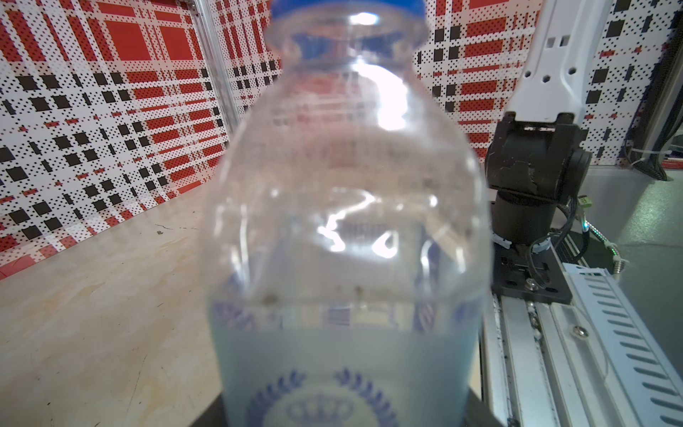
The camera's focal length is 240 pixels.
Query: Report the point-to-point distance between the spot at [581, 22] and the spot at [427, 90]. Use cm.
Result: 36.5 cm.
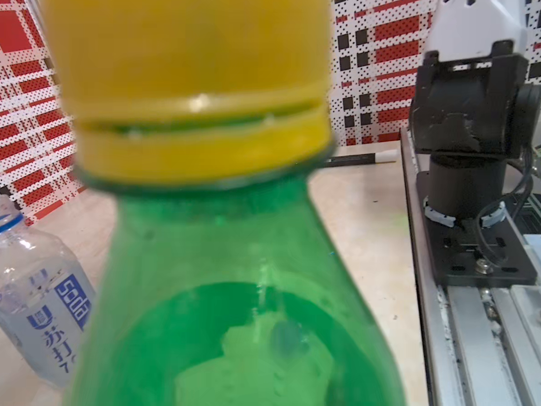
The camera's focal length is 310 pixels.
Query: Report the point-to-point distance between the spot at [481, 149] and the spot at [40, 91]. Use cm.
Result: 84.7 cm.
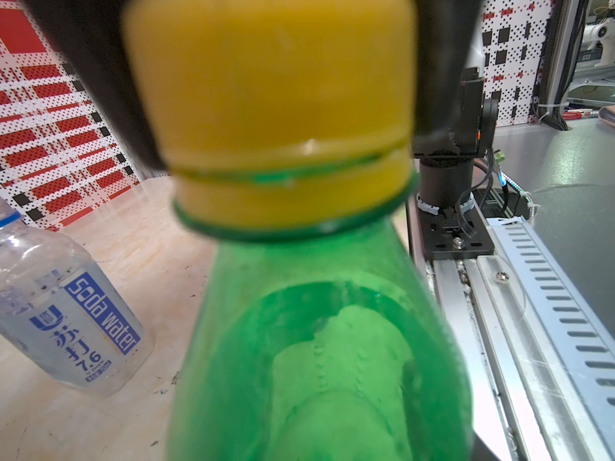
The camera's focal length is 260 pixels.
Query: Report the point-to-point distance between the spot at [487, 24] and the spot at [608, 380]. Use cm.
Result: 58.4 cm.
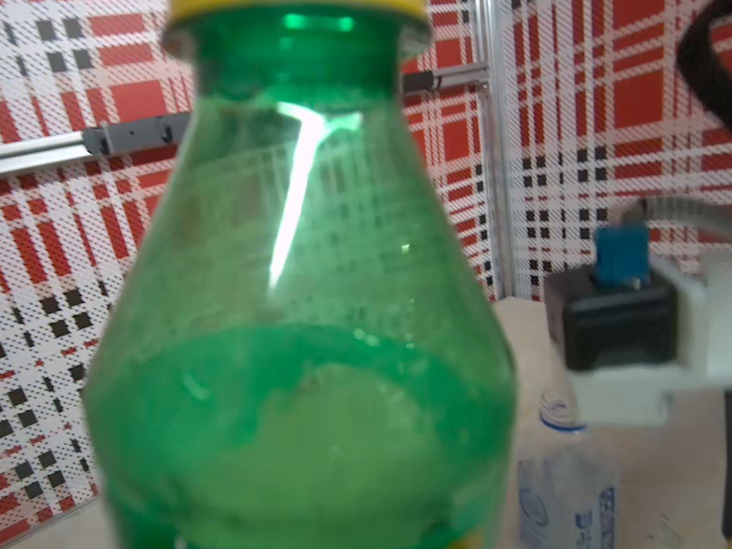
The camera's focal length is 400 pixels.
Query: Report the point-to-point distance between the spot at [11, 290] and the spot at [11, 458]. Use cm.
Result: 22.9 cm.
